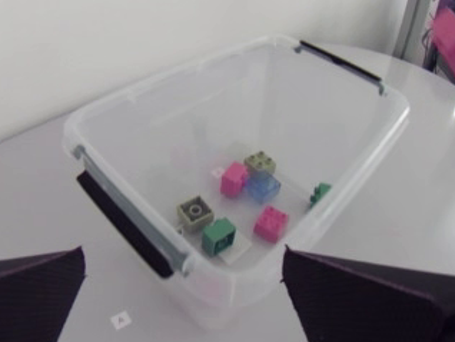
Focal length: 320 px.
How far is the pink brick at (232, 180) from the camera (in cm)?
40.5
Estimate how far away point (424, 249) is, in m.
0.339
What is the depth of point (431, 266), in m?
0.320
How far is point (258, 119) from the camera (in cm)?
41.6
